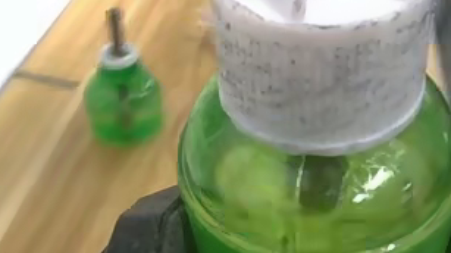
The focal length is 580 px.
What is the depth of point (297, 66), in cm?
6.0
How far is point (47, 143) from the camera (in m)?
0.344
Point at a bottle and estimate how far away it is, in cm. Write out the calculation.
Position in the image: (122, 94)
Opposite edges: (87, 87), (146, 70)
Apparent size = sqrt((146 - 87)^2 + (87 - 70)^2) = 61 px
Physical size ≈ 3.6 cm
Distance from the camera = focal length * physical size / apparent size = 580 * 3.6 / 61 = 34.2 cm
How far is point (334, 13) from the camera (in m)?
0.058
